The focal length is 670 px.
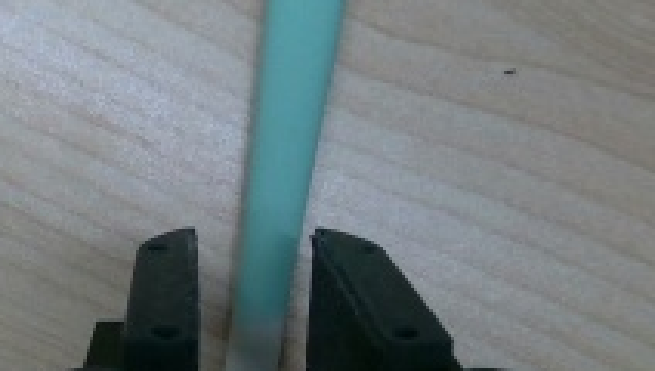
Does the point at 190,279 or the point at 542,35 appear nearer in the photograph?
the point at 190,279

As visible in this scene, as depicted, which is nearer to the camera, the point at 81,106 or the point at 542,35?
the point at 81,106

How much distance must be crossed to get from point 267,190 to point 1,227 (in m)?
0.047

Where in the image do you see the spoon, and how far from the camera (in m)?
(291, 103), 0.119 m

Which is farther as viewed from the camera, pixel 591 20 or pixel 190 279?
pixel 591 20

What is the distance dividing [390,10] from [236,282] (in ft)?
0.203

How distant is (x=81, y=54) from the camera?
0.116 m

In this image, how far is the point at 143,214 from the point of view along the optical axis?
116 mm

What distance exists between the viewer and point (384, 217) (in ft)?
0.416

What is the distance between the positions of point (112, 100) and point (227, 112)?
0.81 inches

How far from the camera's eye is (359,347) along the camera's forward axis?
0.078 m

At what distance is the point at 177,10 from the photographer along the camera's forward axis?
0.121 m

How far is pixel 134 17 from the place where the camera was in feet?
0.390

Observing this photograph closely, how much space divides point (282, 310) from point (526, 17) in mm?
76

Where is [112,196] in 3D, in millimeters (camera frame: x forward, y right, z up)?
(115, -38, -2)

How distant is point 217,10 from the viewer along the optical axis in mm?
123

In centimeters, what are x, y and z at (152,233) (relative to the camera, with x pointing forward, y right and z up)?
(11.6, -3.1, -0.8)

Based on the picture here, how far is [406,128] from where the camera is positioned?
129mm
